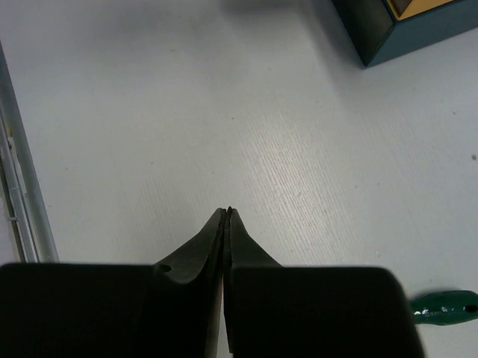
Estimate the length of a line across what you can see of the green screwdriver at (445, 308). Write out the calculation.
Physical span ~ 3.1 cm
Edges: (443, 291), (447, 324)
Span in the image = sqrt((447 - 443)**2 + (324 - 291)**2) = 33 px
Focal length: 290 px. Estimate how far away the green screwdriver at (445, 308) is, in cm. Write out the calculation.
Distance from the camera = focal length * physical span / span in the image = 290 * 3.1 / 33 = 27.2 cm
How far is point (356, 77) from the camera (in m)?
0.348
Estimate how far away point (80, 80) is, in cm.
35.9
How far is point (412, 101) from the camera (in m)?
0.341
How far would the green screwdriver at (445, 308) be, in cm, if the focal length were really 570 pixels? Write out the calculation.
Distance from the camera = focal length * physical span / span in the image = 570 * 3.1 / 33 = 53.5 cm
